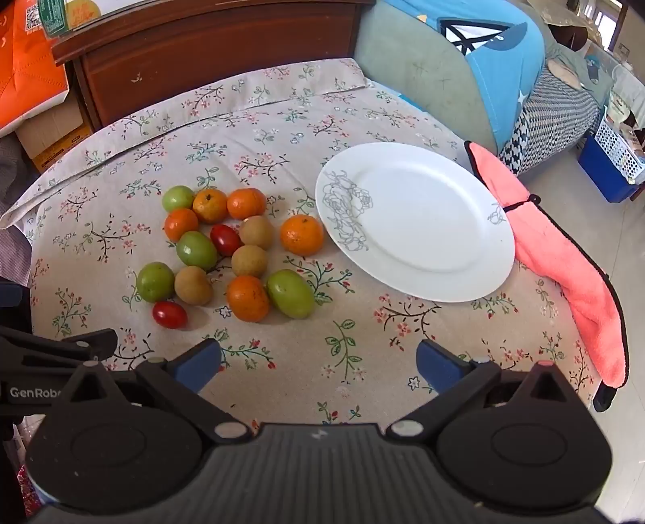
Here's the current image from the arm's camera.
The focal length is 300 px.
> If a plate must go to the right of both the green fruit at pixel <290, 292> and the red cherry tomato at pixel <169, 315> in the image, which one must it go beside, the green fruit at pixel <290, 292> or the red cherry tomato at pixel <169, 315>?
the green fruit
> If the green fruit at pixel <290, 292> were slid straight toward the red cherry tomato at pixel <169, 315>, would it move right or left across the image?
left
